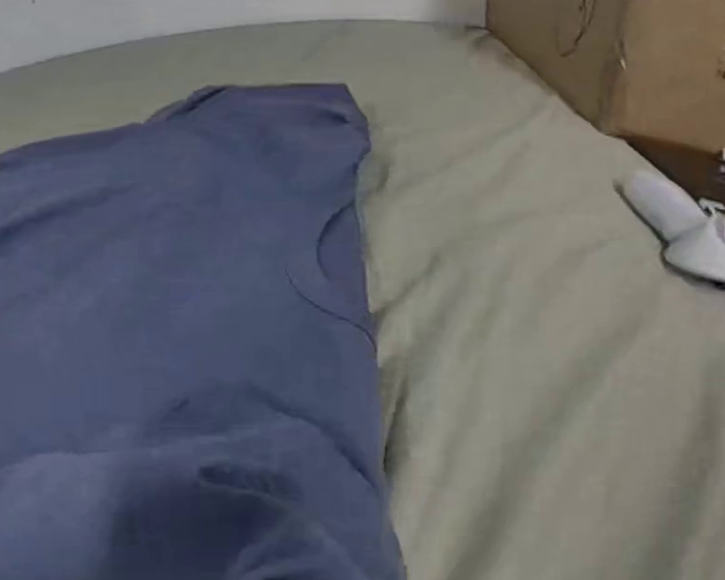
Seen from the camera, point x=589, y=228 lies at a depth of 14 inches.
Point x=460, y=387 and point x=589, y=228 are 8 inches apart.
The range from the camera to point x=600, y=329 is 11 inches.
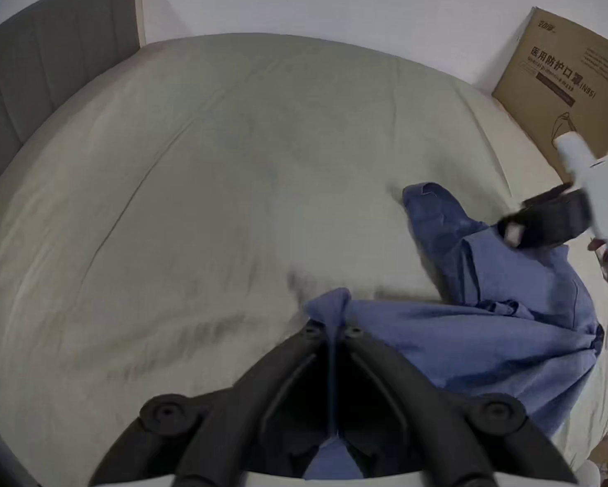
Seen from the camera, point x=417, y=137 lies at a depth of 12 inches.
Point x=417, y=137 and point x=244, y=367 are 15 inches apart.
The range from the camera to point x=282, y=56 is 18 inches.
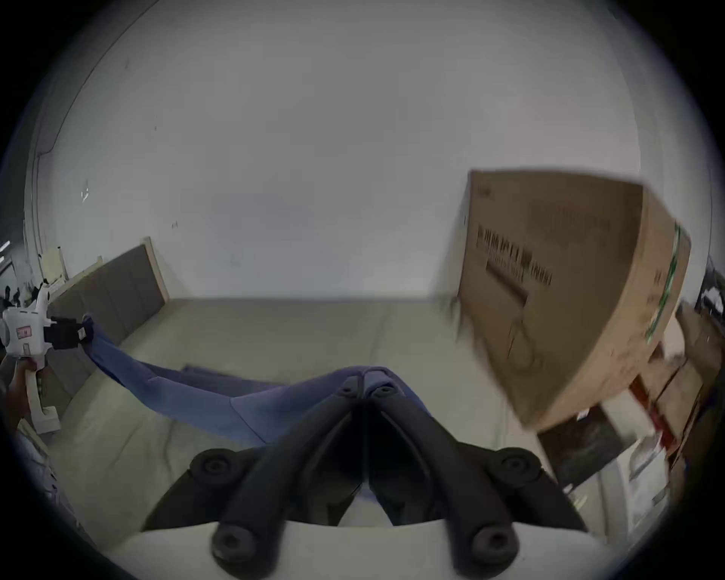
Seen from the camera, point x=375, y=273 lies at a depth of 31 inches.
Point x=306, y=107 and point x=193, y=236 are 28 inches apart.
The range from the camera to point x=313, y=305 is 30 inches.
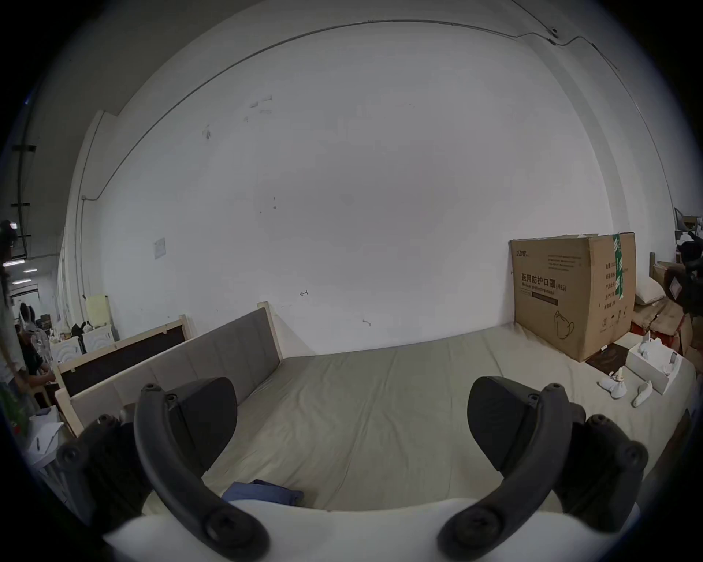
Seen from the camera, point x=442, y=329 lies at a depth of 43 inches.
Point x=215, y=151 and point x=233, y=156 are 9 inches apart.
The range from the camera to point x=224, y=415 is 3 inches.
